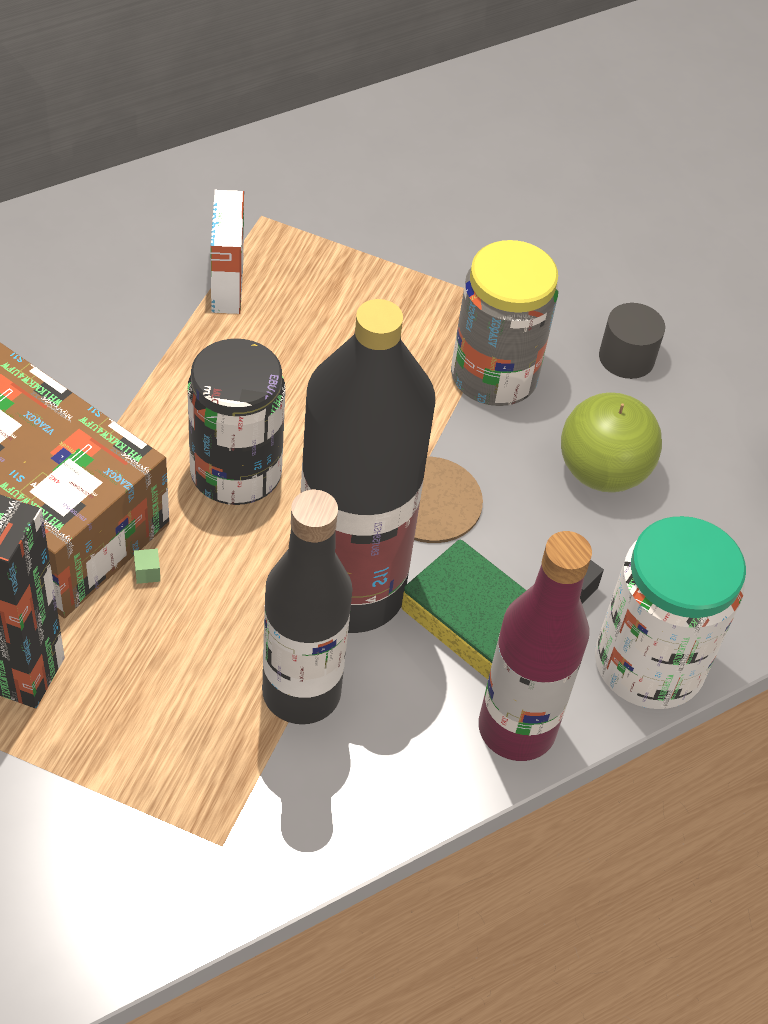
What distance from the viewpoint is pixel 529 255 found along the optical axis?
1.344 metres

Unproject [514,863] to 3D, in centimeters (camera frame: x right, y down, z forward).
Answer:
(16.8, 45.2, 210.3)

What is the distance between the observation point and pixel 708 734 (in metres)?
2.238

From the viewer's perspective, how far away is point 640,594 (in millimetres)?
1160

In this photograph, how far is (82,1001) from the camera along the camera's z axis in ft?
3.556

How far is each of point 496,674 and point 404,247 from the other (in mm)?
523

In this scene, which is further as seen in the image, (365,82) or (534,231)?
(365,82)

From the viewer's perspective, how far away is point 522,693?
1140mm

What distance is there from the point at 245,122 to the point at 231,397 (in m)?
0.538

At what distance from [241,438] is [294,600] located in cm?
20.4

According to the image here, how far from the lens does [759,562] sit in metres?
1.342

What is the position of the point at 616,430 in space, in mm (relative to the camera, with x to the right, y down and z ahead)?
(187, -66, 1316)

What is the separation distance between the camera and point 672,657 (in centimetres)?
118.4

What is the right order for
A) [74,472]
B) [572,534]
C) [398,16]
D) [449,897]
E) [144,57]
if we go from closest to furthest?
[572,534]
[74,472]
[144,57]
[398,16]
[449,897]

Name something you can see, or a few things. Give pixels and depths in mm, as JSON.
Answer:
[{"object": "jar", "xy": [670, 612], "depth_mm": 1148}]

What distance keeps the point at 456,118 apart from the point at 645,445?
488 mm

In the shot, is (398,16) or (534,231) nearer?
(534,231)

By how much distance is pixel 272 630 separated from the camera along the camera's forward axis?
1.136m
